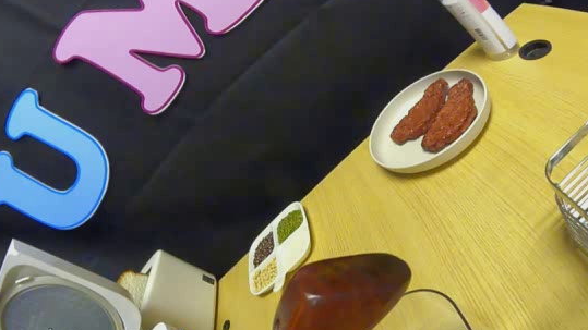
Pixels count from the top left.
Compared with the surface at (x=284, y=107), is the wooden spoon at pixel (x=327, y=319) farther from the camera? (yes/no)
no
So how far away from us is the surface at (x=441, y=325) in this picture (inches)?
Roughly 10.9 in.
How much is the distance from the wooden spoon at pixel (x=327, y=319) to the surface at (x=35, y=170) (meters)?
0.824 m
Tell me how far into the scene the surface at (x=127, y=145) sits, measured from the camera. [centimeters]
Roughly 68.2 cm.
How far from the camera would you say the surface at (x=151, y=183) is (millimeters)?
Its depth is about 723 mm.
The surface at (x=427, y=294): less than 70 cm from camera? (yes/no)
yes
